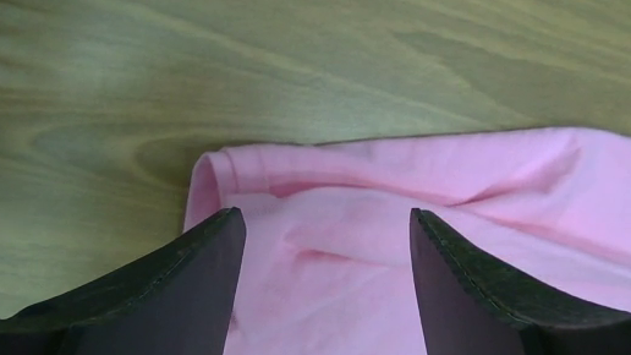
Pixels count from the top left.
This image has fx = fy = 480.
forward fingertip travel left to the pink cloth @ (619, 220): 78mm
lateral gap from the fingertips to the pink cloth: Right by 178mm
